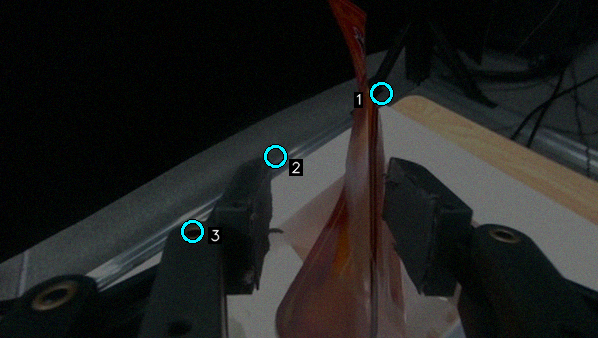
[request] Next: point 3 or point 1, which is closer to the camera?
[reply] It looks like point 3 is nearer.
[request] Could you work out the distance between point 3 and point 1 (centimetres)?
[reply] 153 cm or so.
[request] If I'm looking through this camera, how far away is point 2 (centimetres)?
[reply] I'd say 134 cm.
